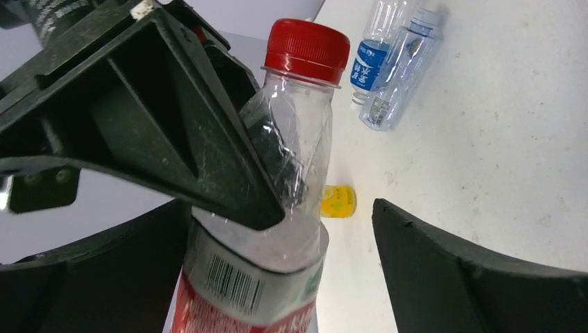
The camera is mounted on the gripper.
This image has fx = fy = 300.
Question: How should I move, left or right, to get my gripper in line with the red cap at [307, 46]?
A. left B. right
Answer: B

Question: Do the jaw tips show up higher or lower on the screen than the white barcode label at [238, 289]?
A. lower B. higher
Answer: B

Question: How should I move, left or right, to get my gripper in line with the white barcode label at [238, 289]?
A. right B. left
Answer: B

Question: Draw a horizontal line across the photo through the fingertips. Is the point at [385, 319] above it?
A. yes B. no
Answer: B

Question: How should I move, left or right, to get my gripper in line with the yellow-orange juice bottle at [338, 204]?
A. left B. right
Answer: B

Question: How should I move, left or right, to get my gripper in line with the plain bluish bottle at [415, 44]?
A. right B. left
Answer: A

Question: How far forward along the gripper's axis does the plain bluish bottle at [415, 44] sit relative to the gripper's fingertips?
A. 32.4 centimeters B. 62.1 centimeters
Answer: A

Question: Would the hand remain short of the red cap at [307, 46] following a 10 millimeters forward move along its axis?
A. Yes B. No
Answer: A

